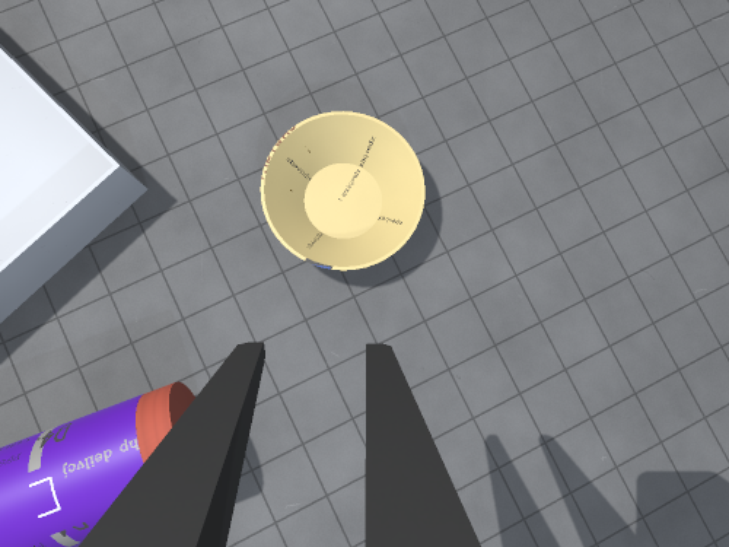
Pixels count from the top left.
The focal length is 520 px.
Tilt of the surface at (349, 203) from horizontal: 0°
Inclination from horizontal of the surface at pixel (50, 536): 37°
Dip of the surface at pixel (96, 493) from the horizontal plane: 14°
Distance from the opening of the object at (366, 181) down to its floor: 21 millimetres
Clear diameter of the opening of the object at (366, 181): 82 millimetres
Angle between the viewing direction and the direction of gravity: 9°
